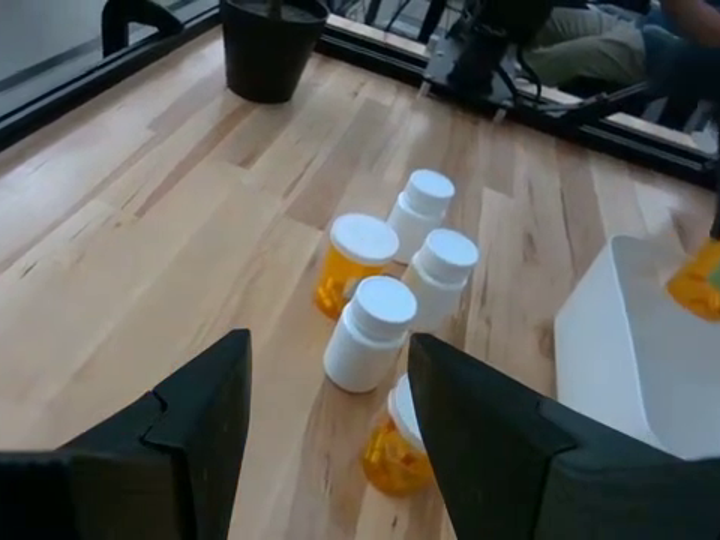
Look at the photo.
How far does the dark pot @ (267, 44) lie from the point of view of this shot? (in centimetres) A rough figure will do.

Estimated at 51 centimetres.

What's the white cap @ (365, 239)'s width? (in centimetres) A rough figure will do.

Somewhere near 5 centimetres.

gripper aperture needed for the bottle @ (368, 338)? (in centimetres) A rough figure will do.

The bottle @ (368, 338): about 4 centimetres.

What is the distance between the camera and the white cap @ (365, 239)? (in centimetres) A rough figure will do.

About 32 centimetres.

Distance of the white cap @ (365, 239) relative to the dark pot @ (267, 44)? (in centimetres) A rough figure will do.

It comes to 30 centimetres.

